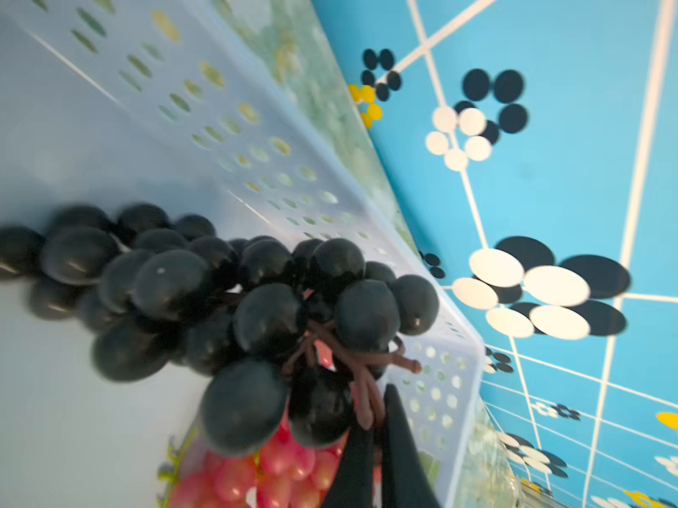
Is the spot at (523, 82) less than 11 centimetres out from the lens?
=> nope
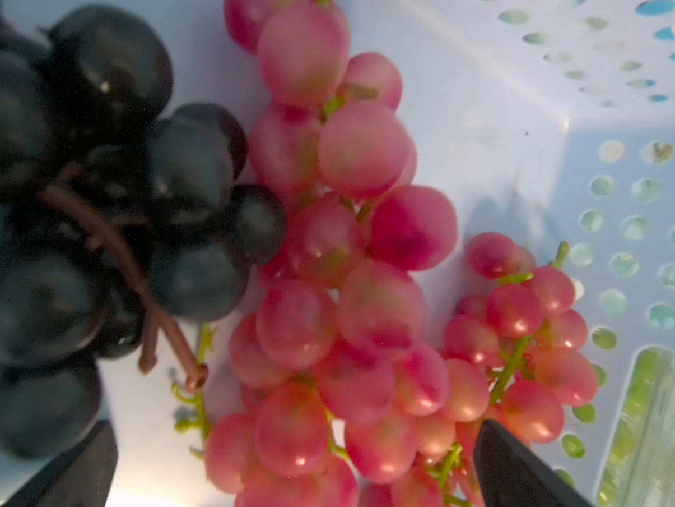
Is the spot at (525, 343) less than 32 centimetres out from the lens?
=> yep
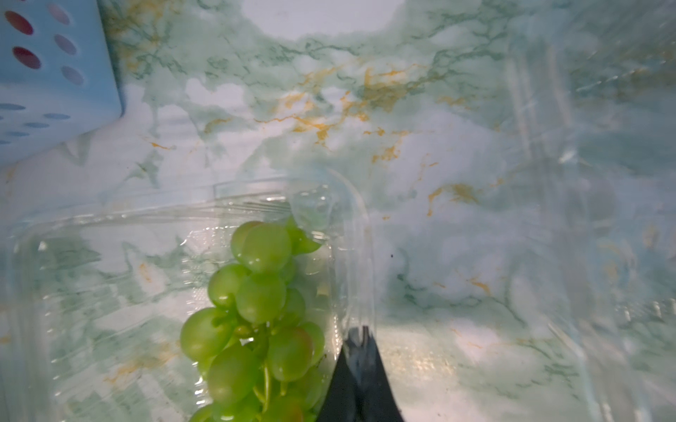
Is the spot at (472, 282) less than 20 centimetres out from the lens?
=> yep
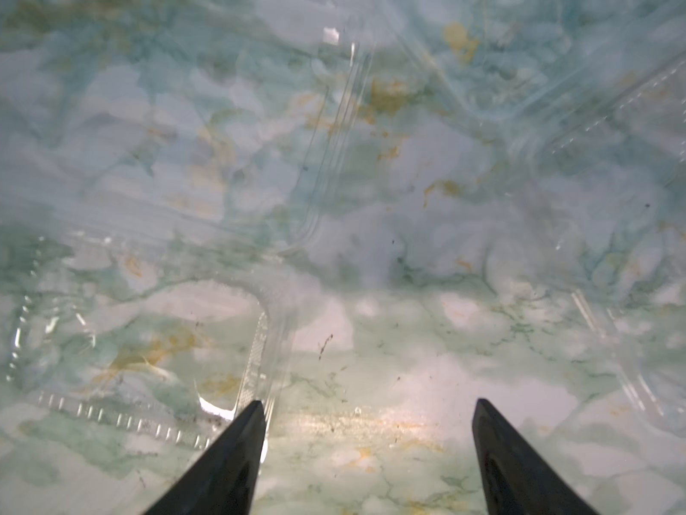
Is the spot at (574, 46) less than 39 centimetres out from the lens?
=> yep
